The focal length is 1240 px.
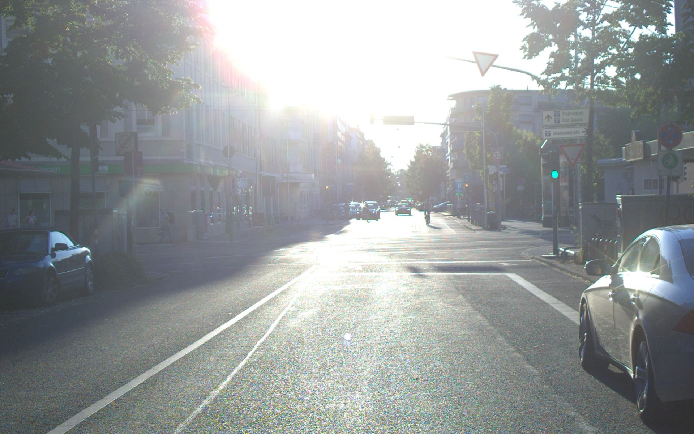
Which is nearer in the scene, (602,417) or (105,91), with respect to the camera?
(602,417)

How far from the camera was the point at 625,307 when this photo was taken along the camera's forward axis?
981 cm

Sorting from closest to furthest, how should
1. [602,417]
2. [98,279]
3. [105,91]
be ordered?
1. [602,417]
2. [98,279]
3. [105,91]

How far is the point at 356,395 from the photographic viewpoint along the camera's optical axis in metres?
9.87

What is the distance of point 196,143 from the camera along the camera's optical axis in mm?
59266

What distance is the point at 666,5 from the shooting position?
30402mm

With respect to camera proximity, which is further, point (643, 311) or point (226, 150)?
point (226, 150)

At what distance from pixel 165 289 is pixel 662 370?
1692cm

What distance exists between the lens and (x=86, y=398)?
9.79 m

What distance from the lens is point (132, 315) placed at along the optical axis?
18.5 metres

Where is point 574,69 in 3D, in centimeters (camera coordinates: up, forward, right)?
(354, 3079, 570)

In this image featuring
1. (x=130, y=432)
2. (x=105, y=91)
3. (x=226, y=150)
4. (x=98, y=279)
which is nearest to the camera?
(x=130, y=432)

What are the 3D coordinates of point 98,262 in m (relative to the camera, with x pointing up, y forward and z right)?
(-0.94, 23.69, -4.71)

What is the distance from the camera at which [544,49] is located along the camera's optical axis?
3211cm

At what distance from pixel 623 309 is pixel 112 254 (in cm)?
1835

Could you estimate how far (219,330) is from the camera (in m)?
15.5

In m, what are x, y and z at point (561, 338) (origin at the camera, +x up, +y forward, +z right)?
(-1.46, 14.42, 2.53)

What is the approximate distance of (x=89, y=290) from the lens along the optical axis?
2353 centimetres

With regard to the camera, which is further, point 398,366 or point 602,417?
point 398,366

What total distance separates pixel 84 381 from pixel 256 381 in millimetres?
1535

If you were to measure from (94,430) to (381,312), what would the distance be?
963cm

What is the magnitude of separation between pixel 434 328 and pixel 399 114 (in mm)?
48671

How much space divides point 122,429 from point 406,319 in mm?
8658
